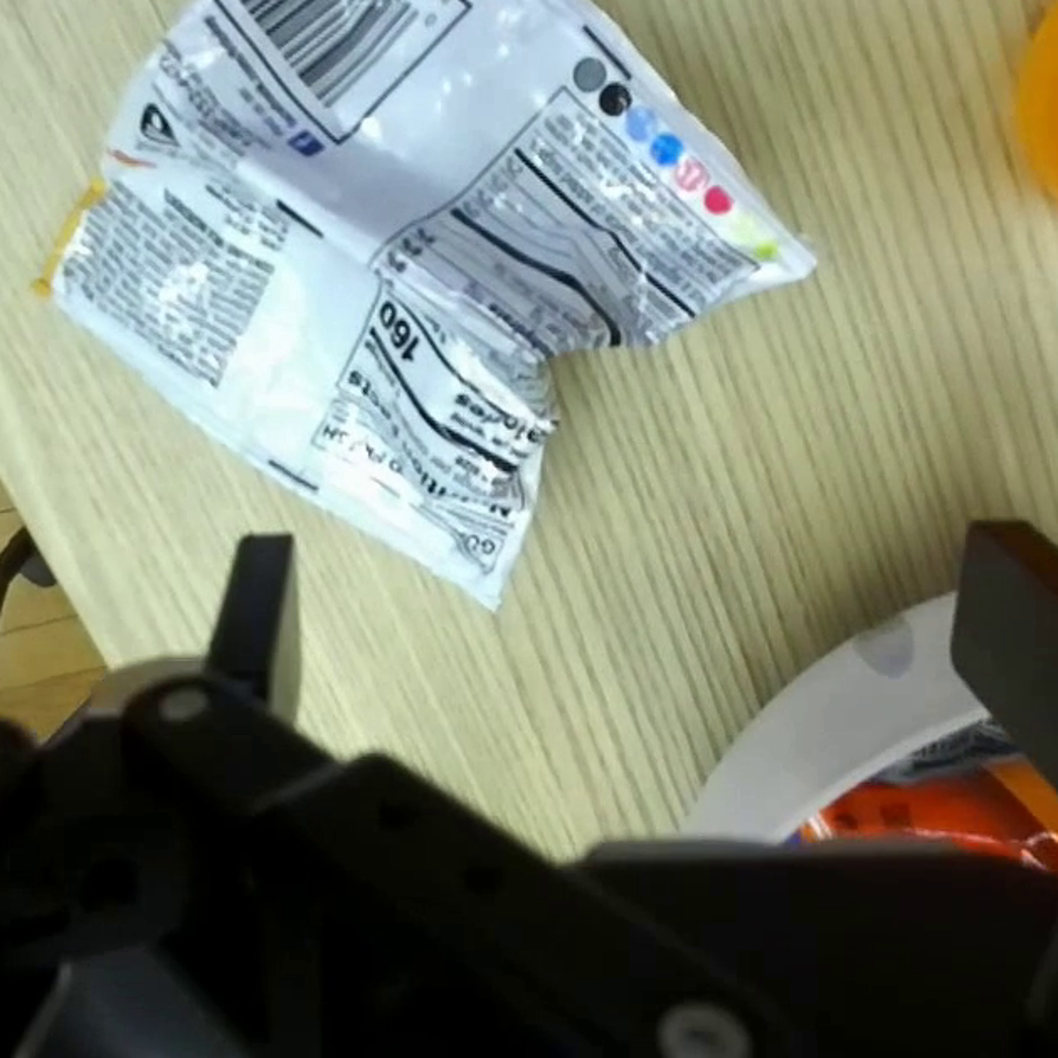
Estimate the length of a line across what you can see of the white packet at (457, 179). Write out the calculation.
Real size ≈ 11.4 cm
Endpoints: (229, 448), (601, 10)
Size in pixels = √((601 − 229)² + (448 − 10)²) = 575 px
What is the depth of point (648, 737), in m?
0.31
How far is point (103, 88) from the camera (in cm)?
26.0
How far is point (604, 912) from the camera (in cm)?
7.8
